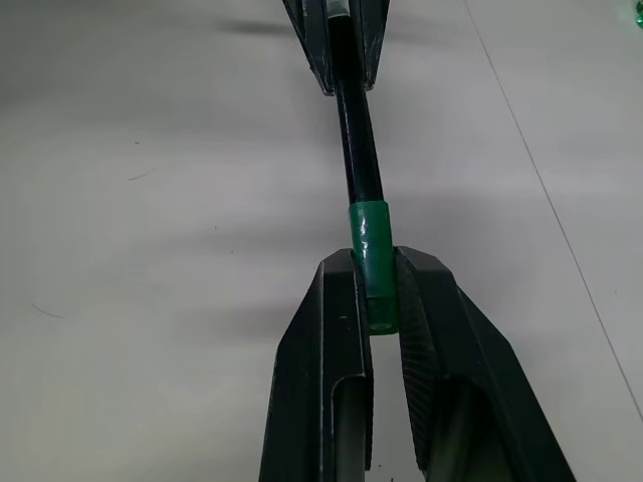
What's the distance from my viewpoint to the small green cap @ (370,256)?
around 95 millimeters
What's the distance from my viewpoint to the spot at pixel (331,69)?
around 120 millimeters
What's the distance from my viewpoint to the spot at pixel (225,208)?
around 199 millimeters
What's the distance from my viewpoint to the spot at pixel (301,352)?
around 65 millimeters
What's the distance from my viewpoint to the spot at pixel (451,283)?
around 74 millimeters
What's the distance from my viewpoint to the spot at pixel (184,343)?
around 165 millimeters
